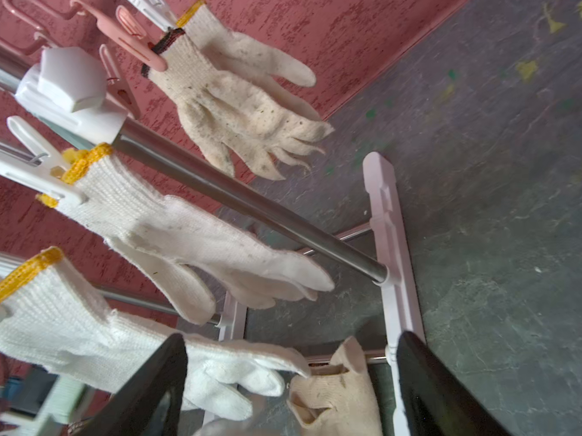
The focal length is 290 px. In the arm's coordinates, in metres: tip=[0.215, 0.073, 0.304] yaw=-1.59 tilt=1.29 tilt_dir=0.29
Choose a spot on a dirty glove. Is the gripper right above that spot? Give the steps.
Dirty glove: pixel (63, 332)
Going straight down, the gripper lands at: (543, 411)
Error right in the image ≈ -0.164 m
Error up in the image ≈ 0.028 m
Image right, in the arm's axes = (cos(yaw), sin(yaw)) = (cos(-1.59), sin(-1.59)) = (-0.019, -1.000)
Image up, in the arm's axes = (-sin(yaw), cos(yaw)) = (1.000, -0.019)
Move = error right × image right + error up × image up = -0.164 × (-0.019, -1.000) + 0.028 × (1.000, -0.019) = (0.031, 0.163) m
Target = tip + move = (0.215, 0.073) + (0.031, 0.163) = (0.246, 0.236) m
Length of the move = √(0.031² + 0.163²) = 0.166 m
Lined up (within 0.02 m)? 0.166 ≥ 0.02, so no
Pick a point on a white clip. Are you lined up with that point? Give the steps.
White clip: pixel (149, 3)
Going straight down, the gripper lands at: (543, 411)
Error right in the image ≈ -0.097 m
Error up in the image ≈ 0.283 m
Image right, in the arm's axes = (cos(yaw), sin(yaw)) = (cos(-1.59), sin(-1.59)) = (-0.019, -1.000)
Image up, in the arm's axes = (-sin(yaw), cos(yaw)) = (1.000, -0.019)
Move = error right × image right + error up × image up = -0.097 × (-0.019, -1.000) + 0.283 × (1.000, -0.019) = (0.285, 0.092) m
Target = tip + move = (0.215, 0.073) + (0.285, 0.092) = (0.500, 0.165) m
Length of the move = √(0.285² + 0.092²) = 0.299 m
Lined up (within 0.02 m)? 0.299 ≥ 0.02, so no
